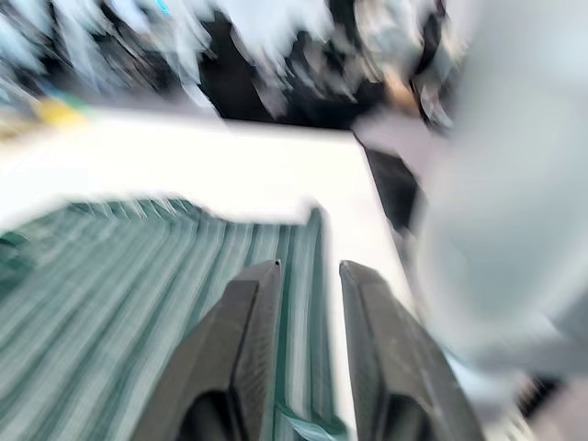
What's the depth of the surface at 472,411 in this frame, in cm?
5.1 centimetres
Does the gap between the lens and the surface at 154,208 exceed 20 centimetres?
Yep
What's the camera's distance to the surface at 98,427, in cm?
19.2 centimetres
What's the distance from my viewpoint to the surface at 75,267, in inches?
12.1 inches
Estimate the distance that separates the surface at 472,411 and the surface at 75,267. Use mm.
379 millimetres
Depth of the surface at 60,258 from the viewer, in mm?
317 millimetres
